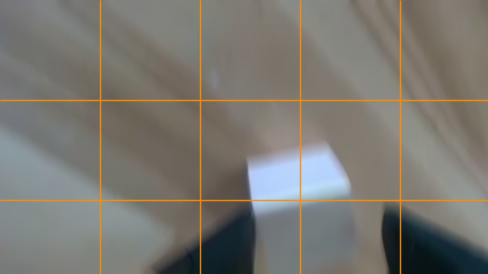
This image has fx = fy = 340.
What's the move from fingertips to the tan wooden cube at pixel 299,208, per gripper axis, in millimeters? Left 8 millimeters, then up 7 millimeters, then back 4 millimeters.
